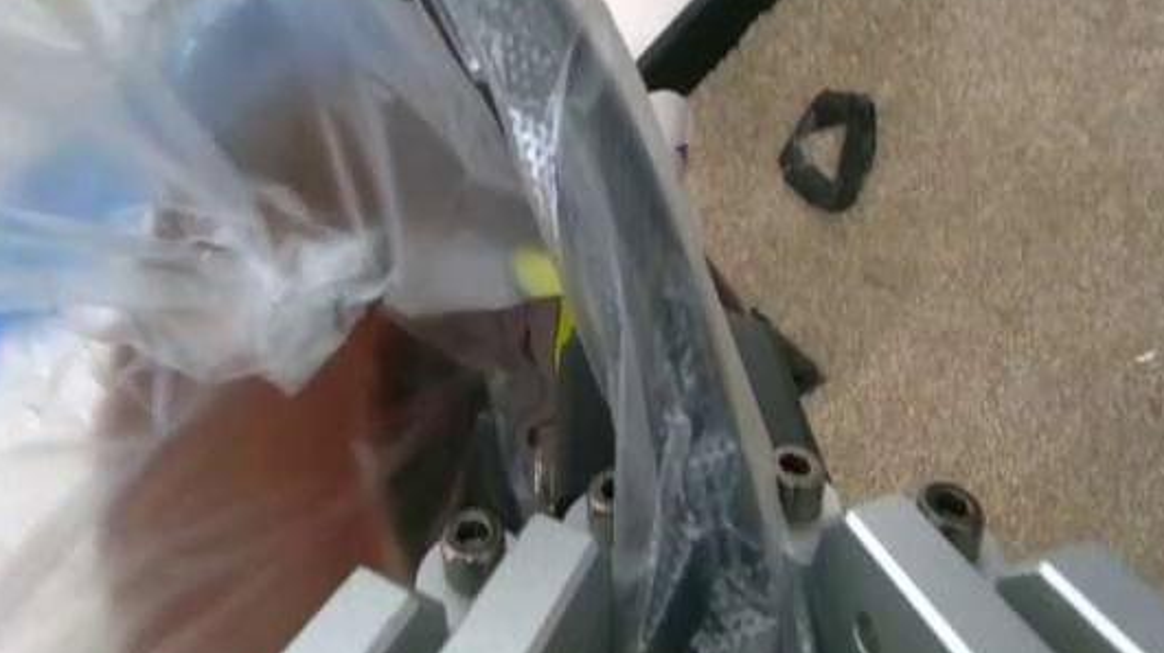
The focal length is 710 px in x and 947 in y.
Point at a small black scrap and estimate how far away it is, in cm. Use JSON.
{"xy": [849, 110], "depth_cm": 47.1}
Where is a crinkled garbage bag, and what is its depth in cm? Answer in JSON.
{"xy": [248, 97], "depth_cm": 15.1}
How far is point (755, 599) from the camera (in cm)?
8.4
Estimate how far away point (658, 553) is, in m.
0.086
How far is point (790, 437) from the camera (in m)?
0.098
